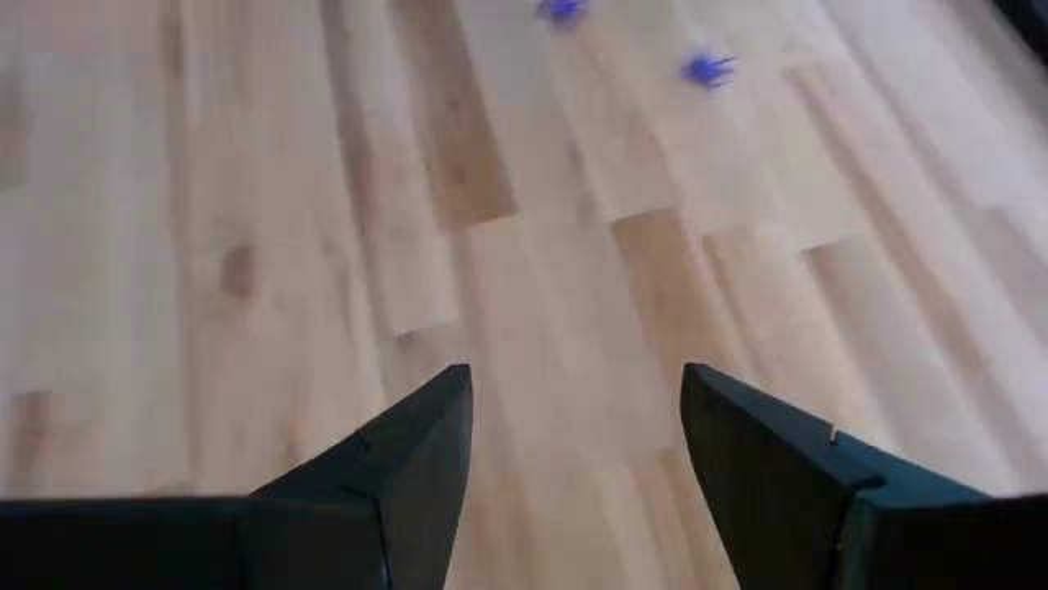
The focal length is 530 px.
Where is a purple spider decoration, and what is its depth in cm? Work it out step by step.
Position in the image: (708, 71)
Endpoints: (685, 68), (729, 73)
Span in pixels = sqrt((729 - 685)^2 + (73 - 68)^2) = 44 px
Physical span: about 2.6 cm
Distance from the camera = focal length * physical span / span in pixels = 530 * 2.6 / 44 = 31.3 cm
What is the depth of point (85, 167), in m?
0.306
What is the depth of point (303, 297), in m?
0.274
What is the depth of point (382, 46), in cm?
33.2
